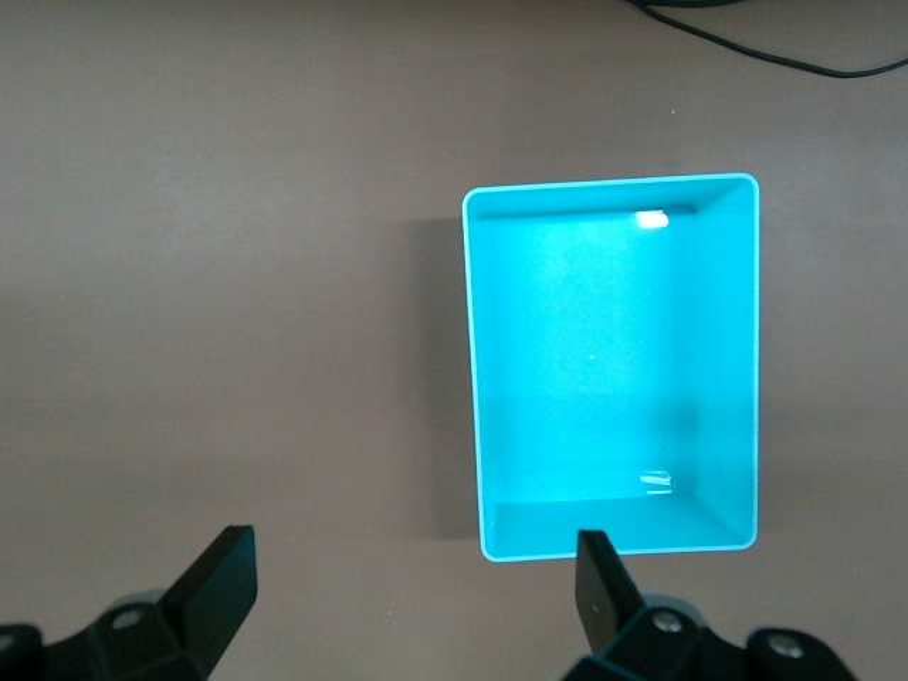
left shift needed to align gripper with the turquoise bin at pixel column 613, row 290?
no
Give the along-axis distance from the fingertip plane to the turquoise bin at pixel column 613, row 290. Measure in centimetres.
38.7
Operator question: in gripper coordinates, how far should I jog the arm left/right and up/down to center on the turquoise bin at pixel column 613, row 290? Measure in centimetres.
right by 16.9, then up by 6.7
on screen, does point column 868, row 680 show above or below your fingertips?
below
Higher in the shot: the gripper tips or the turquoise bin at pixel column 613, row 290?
the turquoise bin at pixel column 613, row 290
